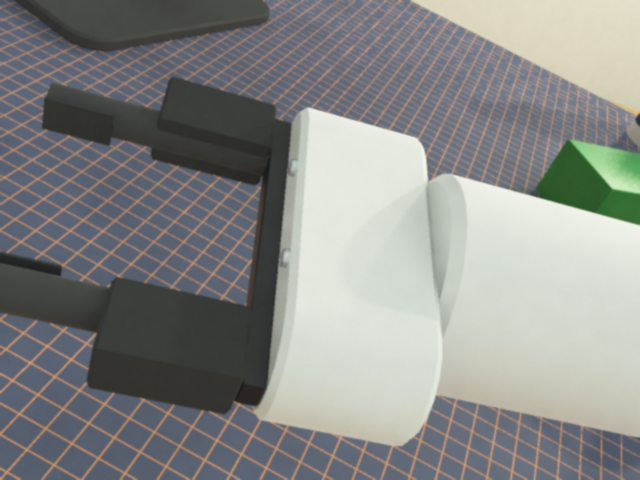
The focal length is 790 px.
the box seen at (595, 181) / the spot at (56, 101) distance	44.5 centimeters
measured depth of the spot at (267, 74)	60.8 centimeters
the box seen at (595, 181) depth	57.2 centimeters
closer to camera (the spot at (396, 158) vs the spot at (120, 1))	the spot at (396, 158)
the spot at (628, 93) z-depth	406.2 centimeters
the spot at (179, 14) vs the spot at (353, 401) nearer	the spot at (353, 401)
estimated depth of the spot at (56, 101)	22.0 centimeters
